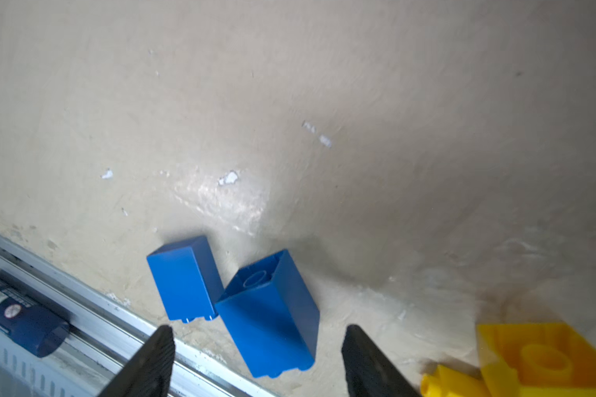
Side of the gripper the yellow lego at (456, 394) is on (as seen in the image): right
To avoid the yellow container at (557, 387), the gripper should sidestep left.
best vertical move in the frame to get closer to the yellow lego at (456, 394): down
